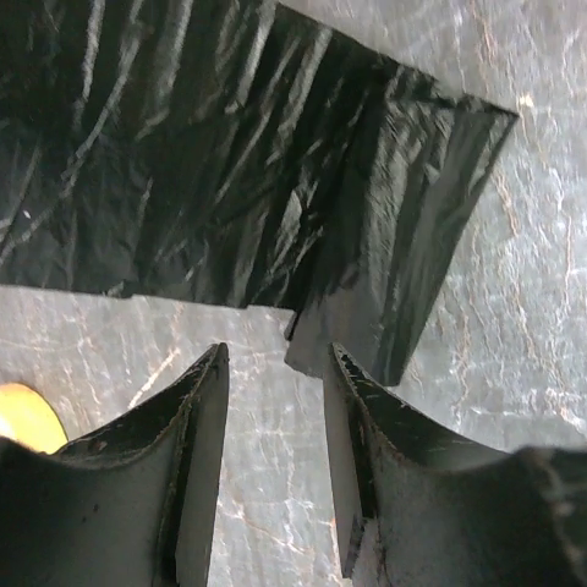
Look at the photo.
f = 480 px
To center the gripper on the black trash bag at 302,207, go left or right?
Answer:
Right, no doubt.
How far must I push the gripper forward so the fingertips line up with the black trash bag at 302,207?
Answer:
Something like 7.6 centimetres.
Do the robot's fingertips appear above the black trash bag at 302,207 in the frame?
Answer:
No.
